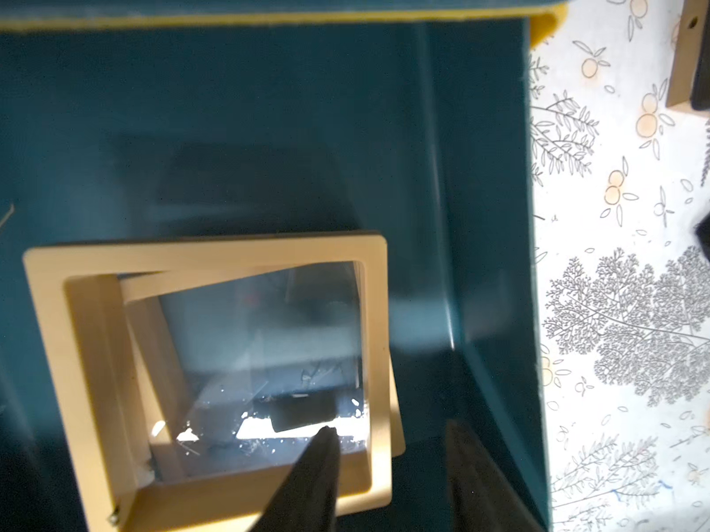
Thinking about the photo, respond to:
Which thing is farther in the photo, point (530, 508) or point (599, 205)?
point (599, 205)

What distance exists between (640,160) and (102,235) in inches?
9.58

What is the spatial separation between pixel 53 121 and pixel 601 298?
24.7 centimetres

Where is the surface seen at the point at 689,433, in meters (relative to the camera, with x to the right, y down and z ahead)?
(0.212, 0.100, 0.164)

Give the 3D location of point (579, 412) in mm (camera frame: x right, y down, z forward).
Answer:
(128, 78, 155)

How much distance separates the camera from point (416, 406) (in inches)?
5.62

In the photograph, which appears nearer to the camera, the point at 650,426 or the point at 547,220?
the point at 547,220

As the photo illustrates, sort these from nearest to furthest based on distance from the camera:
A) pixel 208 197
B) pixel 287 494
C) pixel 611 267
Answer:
pixel 287 494 < pixel 208 197 < pixel 611 267

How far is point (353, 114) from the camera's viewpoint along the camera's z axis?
123 millimetres

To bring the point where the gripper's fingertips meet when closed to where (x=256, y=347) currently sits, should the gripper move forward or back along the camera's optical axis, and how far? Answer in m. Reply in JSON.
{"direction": "forward", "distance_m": 0.038}

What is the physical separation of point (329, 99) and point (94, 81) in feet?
0.265

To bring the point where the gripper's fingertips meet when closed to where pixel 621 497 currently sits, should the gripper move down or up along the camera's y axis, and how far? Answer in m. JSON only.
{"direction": "down", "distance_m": 0.085}

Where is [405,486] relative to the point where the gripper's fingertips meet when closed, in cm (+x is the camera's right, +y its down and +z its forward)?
(1.3, 4.4, 4.1)

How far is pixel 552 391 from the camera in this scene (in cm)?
15.1

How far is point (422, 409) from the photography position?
0.143 metres

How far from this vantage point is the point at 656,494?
0.169 m

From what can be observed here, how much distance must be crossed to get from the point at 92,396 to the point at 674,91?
0.860 ft

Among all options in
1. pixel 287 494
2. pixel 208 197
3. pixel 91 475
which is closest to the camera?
pixel 287 494

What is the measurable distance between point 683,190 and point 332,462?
8.33 inches

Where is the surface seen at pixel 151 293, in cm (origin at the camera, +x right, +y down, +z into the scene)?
(-6.8, 0.9, 11.0)

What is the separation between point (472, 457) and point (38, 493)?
0.548 ft

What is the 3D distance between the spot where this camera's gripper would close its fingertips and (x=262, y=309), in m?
0.069

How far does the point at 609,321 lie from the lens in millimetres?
148

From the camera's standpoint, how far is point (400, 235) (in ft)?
0.428

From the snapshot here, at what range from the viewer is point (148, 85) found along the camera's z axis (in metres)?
0.117

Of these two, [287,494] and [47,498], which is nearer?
[287,494]

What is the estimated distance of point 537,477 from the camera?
9.7 centimetres
